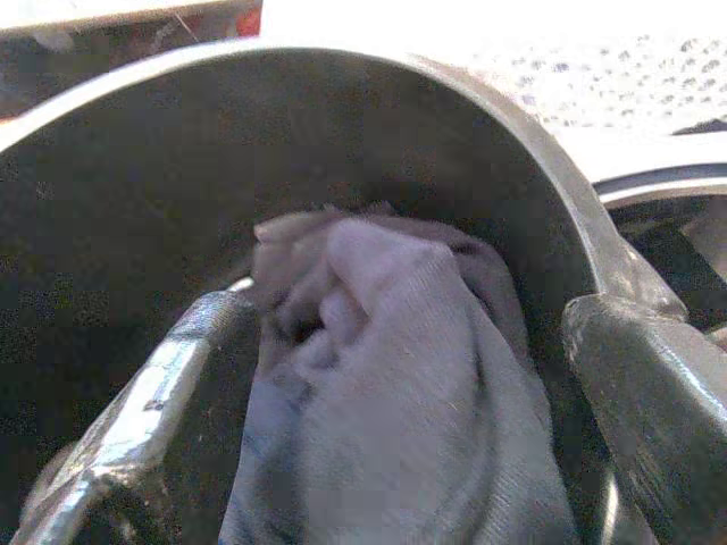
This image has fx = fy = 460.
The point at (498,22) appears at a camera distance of 0.20 meters.
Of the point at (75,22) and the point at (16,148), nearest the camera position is the point at (16,148).
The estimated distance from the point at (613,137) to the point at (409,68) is 0.12 meters.
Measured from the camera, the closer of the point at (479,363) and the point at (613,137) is the point at (479,363).
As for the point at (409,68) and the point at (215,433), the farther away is the point at (409,68).
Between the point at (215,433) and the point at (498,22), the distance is 0.20 meters.
